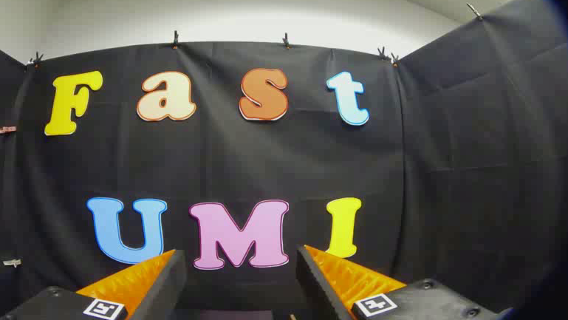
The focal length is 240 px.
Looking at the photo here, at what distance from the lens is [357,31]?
117.0cm

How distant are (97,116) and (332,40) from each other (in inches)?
47.12

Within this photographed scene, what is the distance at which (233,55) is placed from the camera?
85.7 centimetres

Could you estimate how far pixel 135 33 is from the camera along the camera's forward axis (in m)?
0.877

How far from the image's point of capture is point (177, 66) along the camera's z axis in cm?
79.7

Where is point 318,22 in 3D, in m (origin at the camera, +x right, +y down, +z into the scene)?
(0.234, -0.868, 1.117)

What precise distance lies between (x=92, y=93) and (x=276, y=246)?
986 mm

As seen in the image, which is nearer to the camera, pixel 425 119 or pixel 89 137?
pixel 89 137

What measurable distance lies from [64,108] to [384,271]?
62.42 inches

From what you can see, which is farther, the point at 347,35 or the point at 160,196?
the point at 347,35

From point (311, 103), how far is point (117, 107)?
2.469 ft

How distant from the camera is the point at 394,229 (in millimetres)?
917

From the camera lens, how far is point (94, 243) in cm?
62.3

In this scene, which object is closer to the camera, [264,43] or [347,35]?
[264,43]

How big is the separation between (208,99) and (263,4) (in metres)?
0.820

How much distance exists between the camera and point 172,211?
0.726 metres

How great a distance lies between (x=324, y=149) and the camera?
0.887m

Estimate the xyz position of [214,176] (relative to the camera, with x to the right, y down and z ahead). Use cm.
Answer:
(-23.2, 6.5, 77.9)

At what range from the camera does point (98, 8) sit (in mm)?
845

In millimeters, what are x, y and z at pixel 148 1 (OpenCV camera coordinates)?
(-768, -1092, 928)

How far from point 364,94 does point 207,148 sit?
27.87 inches
